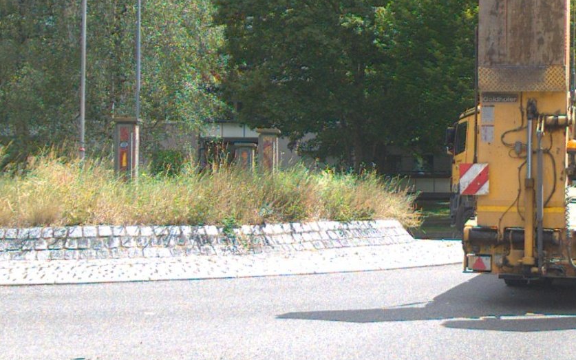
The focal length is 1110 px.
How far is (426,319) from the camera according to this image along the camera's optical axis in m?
9.60

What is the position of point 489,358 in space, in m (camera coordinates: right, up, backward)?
(1.43, -1.21, -7.83)

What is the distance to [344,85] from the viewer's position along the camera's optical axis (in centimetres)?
3825

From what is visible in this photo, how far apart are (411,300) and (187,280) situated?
276cm

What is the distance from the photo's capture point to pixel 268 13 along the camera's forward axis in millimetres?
35315

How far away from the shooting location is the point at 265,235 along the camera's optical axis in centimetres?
1537

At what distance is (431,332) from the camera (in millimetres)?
8890

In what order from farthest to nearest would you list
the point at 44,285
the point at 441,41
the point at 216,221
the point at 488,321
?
1. the point at 441,41
2. the point at 216,221
3. the point at 44,285
4. the point at 488,321

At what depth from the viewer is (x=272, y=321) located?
9.56m

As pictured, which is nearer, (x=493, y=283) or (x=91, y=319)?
(x=91, y=319)

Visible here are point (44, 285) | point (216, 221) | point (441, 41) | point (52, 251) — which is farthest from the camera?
point (441, 41)

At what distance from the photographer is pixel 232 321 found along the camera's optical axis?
962cm

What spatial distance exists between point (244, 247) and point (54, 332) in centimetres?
597

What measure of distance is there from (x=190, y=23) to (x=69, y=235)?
98.3 ft

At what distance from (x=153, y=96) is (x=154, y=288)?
98.9 feet

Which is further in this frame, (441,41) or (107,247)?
(441,41)

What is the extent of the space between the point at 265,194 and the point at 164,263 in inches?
103

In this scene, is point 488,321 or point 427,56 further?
point 427,56

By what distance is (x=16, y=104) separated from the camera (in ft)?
125

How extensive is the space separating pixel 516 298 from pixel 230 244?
16.8 ft

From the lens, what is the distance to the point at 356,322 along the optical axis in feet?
31.2

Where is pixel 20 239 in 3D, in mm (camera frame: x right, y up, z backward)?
(-3379, -714, -14335)

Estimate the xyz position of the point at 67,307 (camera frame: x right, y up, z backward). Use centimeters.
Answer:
(-205, -113, -1058)
